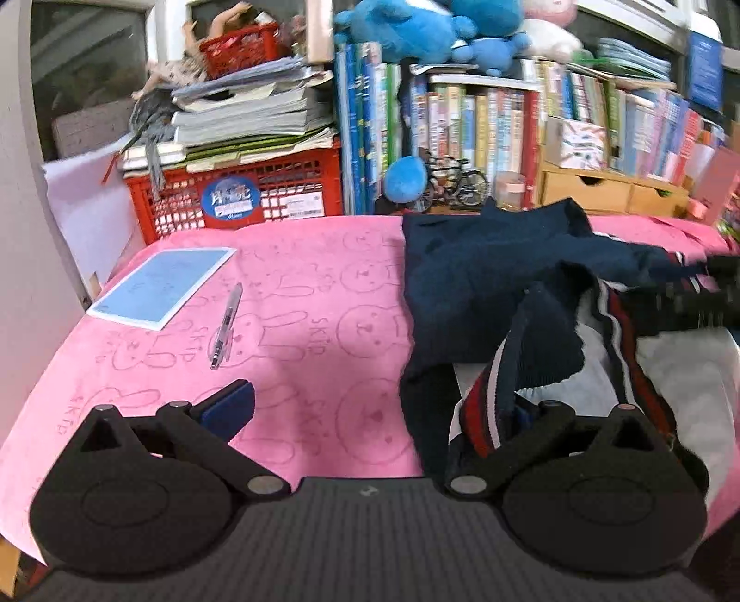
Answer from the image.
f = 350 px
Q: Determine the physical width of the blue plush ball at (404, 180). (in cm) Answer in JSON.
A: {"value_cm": 6.8}
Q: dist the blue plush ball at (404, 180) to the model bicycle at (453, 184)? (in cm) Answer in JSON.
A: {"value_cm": 11.4}
